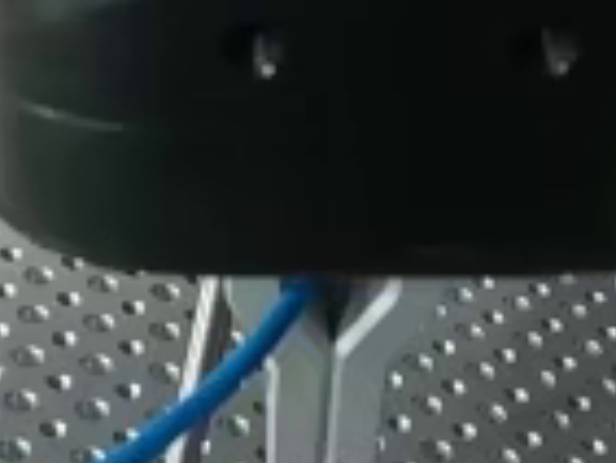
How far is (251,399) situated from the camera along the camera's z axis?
0.382m

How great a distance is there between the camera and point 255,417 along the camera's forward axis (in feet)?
1.233

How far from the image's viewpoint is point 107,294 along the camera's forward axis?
0.409 m

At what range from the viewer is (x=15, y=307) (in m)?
0.394

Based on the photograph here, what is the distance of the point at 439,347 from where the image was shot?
0.426 m

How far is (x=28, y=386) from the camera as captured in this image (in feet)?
1.202
